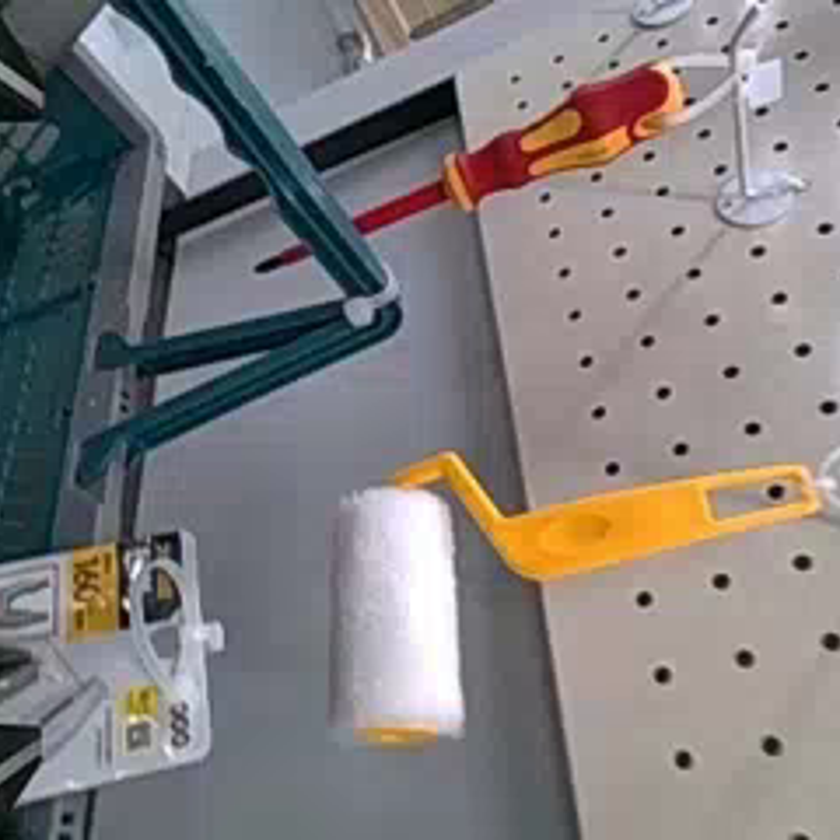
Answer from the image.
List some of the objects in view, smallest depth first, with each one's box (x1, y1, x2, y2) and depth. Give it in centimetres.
1. white plastic ring: [343, 266, 399, 329]; 22.7 cm
2. yellow paint roller: [332, 452, 822, 746]; 24.2 cm
3. red yellow screwdriver: [256, 60, 686, 273]; 30.0 cm
4. metal pegboard hook: [714, 7, 808, 228]; 35.6 cm

